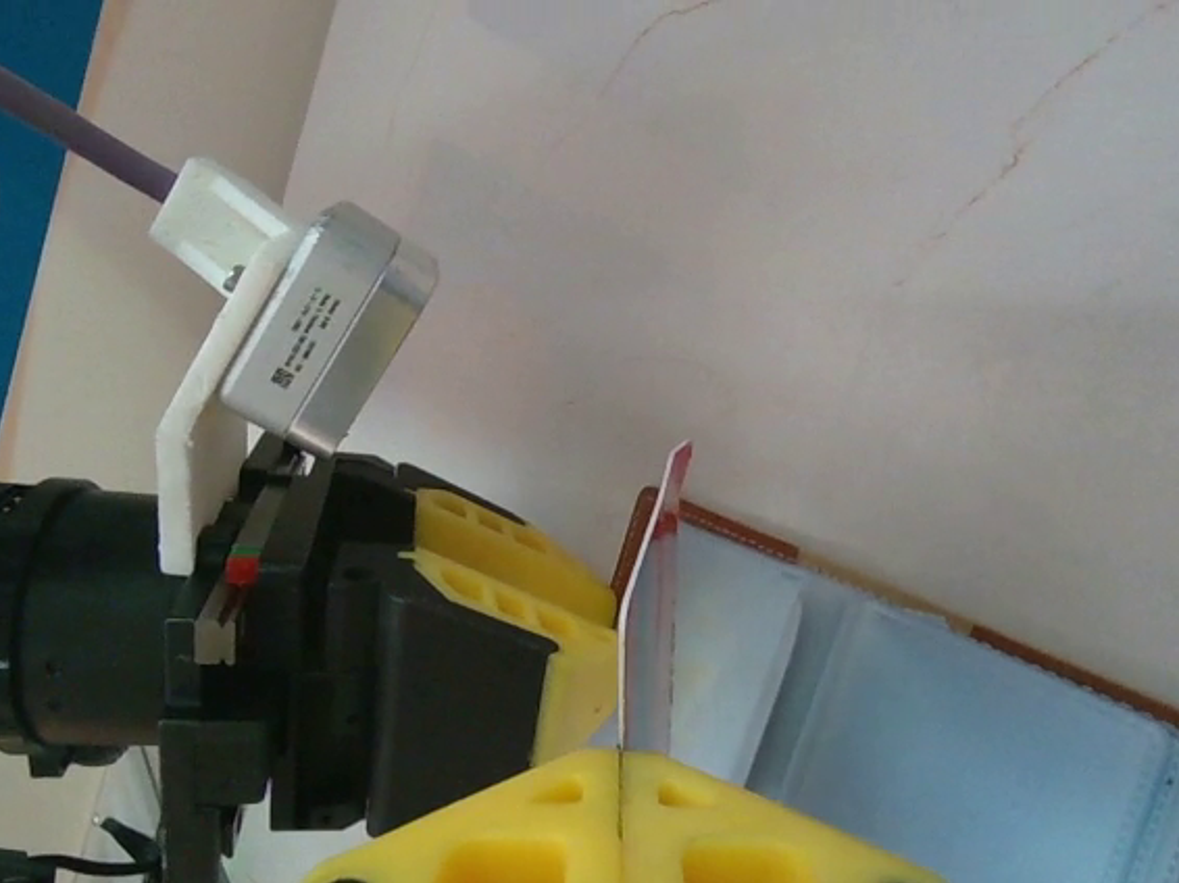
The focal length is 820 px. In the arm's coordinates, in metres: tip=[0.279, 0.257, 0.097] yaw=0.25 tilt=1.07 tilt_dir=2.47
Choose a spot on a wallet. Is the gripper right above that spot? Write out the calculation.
Wallet: at (1105, 827)
Going straight down, the gripper lands at: (970, 782)
Offset right in the image ≈ 0.022 m
Offset up in the image ≈ -0.007 m
Image right, in the arm's axes = (cos(yaw), sin(yaw)) = (cos(0.25), sin(0.25)) = (0.969, 0.247)
Image up, in the arm's axes = (-sin(yaw), cos(yaw)) = (-0.247, 0.969)
Move = offset right * image right + offset up * image up = 0.022 * (0.969, 0.247) + (-0.007) * (-0.247, 0.969) = (0.023, -0.001) m
Goal = tip + move = (0.279, 0.257) + (0.023, -0.001) = (0.302, 0.256) m
Length of the move = sqrt(0.023^2 + (-0.001)^2) = 0.023 m
Lined up (within 0.02 m)? 0.023 >= 0.02, so no
